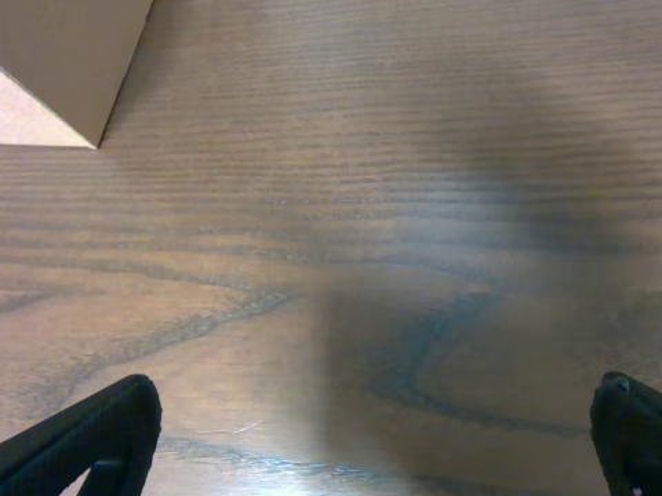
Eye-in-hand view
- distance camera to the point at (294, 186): 20.8 cm
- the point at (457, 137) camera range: 20.2 cm
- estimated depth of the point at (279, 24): 24.7 cm
